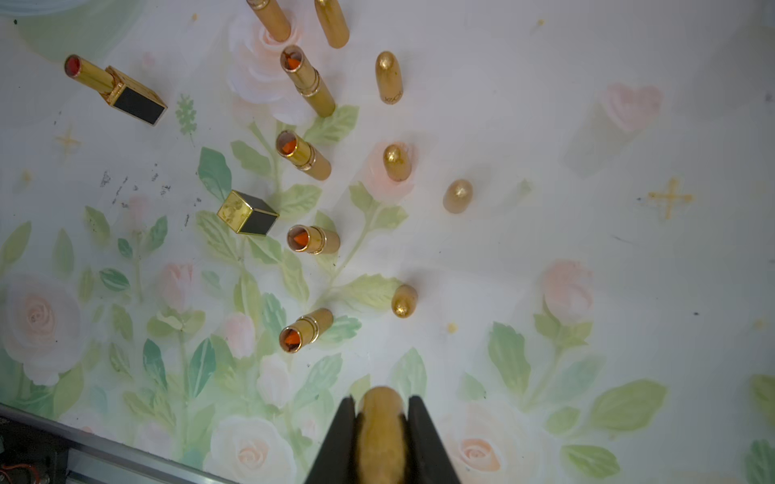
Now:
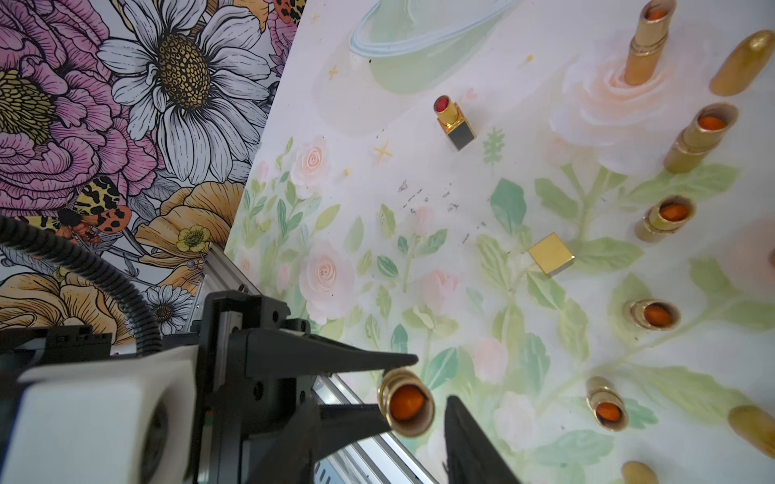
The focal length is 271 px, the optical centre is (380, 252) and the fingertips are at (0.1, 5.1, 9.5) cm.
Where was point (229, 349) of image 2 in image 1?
out of view
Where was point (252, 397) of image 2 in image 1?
out of view
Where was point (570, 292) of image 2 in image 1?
[283, 243]
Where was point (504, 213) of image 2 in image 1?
[214, 183]
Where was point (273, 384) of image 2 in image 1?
out of view
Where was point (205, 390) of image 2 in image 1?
out of view
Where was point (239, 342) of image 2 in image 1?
out of view
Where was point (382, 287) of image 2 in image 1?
[116, 306]
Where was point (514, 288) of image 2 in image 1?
[241, 256]
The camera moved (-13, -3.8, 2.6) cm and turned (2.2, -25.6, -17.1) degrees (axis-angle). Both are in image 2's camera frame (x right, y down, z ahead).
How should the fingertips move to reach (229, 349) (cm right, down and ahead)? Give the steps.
Match in image 1: out of view, so can't triangulate
Depth ≈ 12.5 cm
Right of the camera ≈ -7.0 cm
Down from the camera ≈ 4.1 cm
From the fingertips = (right, down, depth) − fingertips = (-7.0, 4.1, 12.5) − (0.1, 5.1, 9.5) = (-7.1, -1.0, 3.0) cm
Between the fingers? no
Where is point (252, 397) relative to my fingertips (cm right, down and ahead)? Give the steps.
Match in image 1: out of view, so can't triangulate
Depth ≈ 12.5 cm
Right of the camera ≈ -5.9 cm
Down from the camera ≈ 6.2 cm
From the fingertips = (right, down, depth) − fingertips = (-5.9, 6.2, 12.5) − (0.1, 5.1, 9.5) = (-6.0, 1.1, 3.0) cm
Between the fingers? no
